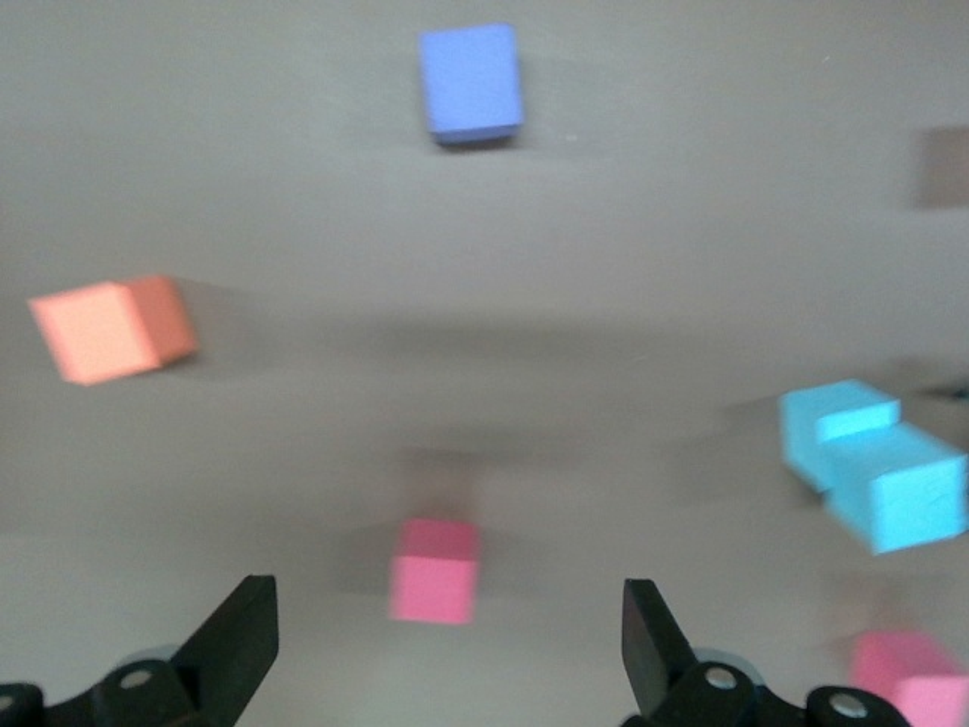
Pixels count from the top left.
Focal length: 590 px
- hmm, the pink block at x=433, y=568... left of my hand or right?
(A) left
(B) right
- (A)
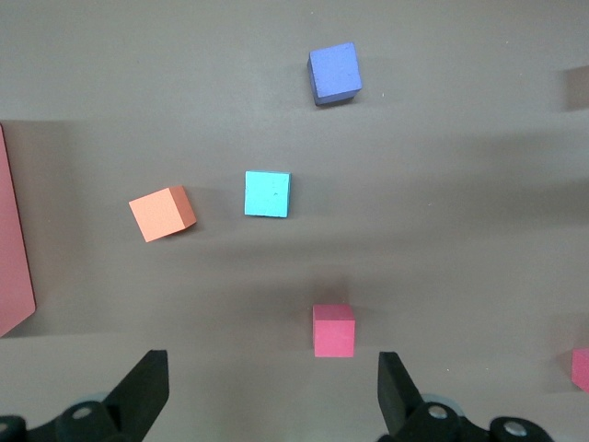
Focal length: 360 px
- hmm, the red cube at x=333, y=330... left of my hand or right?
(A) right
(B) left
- (A)
